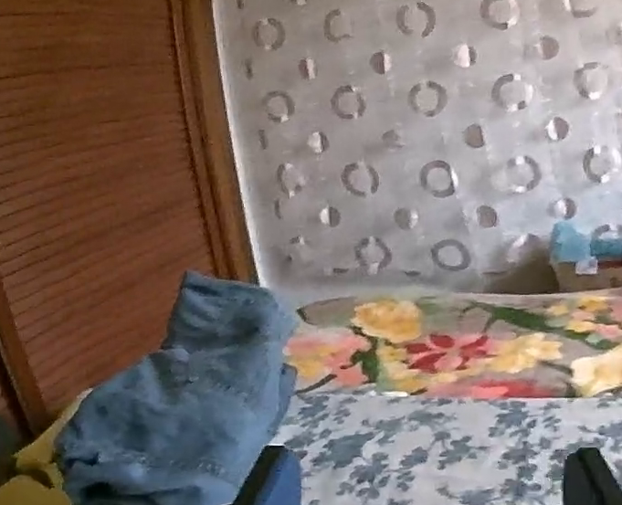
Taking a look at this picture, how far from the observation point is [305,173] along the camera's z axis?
237.2cm

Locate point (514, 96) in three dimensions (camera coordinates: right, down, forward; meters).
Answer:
(0.734, -0.603, 1.958)

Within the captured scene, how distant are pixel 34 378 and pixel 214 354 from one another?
1.988 feet

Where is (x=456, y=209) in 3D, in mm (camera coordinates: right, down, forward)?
(563, -174, 2156)

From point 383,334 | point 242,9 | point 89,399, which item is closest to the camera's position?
point 89,399

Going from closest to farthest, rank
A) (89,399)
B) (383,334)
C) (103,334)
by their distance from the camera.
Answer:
1. (89,399)
2. (103,334)
3. (383,334)

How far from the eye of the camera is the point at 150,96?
1285 millimetres

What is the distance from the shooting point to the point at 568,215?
1992mm

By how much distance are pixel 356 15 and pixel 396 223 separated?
34.18 inches

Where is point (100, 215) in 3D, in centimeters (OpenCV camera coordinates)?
(-44.9, -8.7, 113.7)

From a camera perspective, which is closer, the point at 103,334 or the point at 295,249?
the point at 103,334

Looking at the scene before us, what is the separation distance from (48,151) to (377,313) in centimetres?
92.9

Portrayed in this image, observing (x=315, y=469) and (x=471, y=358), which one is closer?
(x=315, y=469)

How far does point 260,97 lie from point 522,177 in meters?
1.139

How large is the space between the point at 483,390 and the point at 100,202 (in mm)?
883

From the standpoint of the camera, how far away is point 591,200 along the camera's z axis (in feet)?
6.358

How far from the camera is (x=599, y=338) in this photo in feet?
3.746

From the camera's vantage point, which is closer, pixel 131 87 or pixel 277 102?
pixel 131 87

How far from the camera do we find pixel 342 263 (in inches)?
95.12

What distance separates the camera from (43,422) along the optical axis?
3.113 ft

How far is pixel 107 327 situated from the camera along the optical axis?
3.697 ft

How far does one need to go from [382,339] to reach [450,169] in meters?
1.003

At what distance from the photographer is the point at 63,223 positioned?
1049 millimetres
